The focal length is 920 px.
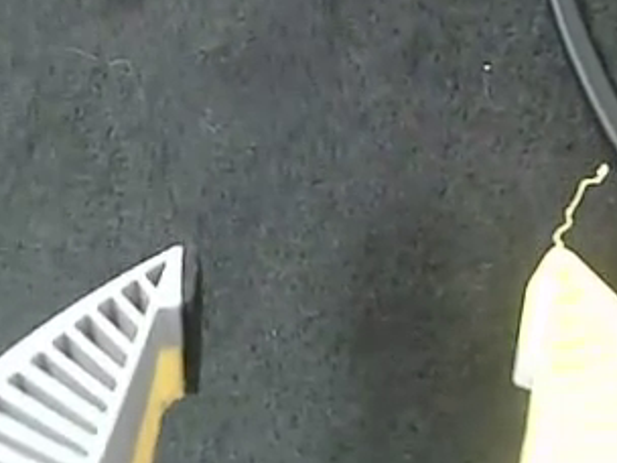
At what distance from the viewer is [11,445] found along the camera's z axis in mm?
94

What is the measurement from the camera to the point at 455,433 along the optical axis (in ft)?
0.51

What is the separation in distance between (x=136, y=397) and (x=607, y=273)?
85 mm

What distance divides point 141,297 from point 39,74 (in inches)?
3.03

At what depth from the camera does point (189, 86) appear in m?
0.17

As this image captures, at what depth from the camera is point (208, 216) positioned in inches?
6.59

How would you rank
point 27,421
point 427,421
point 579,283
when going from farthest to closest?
point 427,421
point 579,283
point 27,421

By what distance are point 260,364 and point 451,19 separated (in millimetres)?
70

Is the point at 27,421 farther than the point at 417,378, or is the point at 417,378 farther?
the point at 417,378

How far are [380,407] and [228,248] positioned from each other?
0.123 feet

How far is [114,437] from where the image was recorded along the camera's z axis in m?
0.10

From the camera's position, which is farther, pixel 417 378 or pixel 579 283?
pixel 417 378

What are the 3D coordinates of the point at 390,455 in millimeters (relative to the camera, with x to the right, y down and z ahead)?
(13, 36, 158)

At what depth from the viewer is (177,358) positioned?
118 millimetres

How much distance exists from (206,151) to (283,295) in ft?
0.10

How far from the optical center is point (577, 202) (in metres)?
0.16

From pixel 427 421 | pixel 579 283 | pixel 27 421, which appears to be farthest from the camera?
pixel 427 421

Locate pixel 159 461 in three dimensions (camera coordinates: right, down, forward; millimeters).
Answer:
(-26, 40, 163)

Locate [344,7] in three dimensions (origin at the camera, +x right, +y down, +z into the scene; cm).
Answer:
(0.7, -4.1, 16.8)

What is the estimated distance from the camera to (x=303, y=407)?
16.1 centimetres

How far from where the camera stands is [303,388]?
0.16 meters

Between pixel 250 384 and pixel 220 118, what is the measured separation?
0.05m

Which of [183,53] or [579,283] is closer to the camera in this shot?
[579,283]
